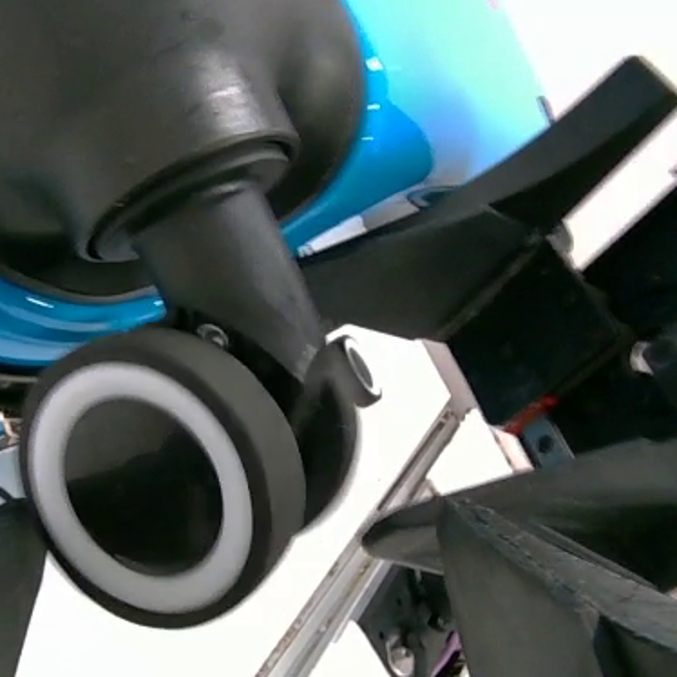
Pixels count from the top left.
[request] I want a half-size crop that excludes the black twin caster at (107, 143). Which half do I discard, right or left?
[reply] Left
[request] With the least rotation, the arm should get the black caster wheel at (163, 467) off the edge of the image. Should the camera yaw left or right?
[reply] Right
